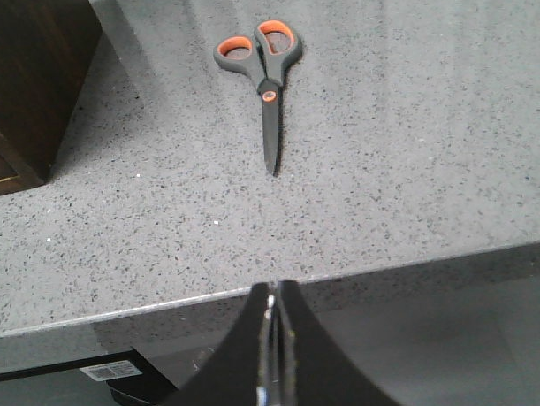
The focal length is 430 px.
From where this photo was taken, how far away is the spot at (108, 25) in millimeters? 512 millimeters, roughly.
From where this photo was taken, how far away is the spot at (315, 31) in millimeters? 407 millimeters, roughly.
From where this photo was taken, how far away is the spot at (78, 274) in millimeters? 274 millimeters, roughly.
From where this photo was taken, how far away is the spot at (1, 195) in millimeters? 340 millimeters, roughly.
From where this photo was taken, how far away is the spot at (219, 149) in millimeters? 325 millimeters, roughly.
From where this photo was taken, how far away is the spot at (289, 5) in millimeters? 452 millimeters, roughly.
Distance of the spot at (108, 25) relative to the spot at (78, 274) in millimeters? They're about 354 millimeters apart.
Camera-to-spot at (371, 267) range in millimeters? 234 millimeters.
